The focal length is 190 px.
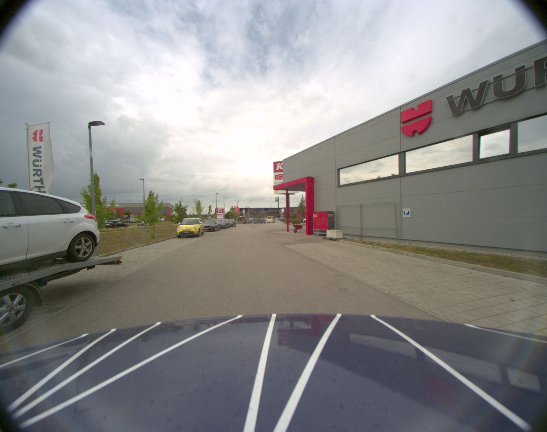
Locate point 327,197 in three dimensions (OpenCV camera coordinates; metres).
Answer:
(3.65, -1.41, 13.29)

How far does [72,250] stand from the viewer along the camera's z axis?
4.01 meters

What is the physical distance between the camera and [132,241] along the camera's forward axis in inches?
836

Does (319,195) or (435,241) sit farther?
(319,195)

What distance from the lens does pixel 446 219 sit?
782cm

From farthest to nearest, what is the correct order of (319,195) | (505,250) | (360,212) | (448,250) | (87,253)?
(319,195)
(360,212)
(448,250)
(505,250)
(87,253)

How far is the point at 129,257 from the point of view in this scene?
897cm

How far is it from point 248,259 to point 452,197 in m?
8.48

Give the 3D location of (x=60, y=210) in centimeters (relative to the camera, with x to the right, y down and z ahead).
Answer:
(-436, -16, 392)

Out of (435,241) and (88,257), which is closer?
(88,257)

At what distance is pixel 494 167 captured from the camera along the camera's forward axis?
6629 millimetres

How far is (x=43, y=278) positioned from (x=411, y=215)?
11.8m

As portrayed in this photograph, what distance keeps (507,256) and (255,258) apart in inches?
346

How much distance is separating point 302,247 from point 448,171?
6.78 meters

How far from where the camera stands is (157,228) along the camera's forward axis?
95.6 ft

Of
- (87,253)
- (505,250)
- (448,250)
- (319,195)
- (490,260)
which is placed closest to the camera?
(87,253)

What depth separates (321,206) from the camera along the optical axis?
13.7 meters

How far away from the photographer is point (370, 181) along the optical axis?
10642 mm

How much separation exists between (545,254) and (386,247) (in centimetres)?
427

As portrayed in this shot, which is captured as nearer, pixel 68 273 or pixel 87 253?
pixel 68 273

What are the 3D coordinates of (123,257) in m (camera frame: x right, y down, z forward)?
(-6.92, 1.82, 8.82)

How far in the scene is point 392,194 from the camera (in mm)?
9560

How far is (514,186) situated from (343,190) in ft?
22.5
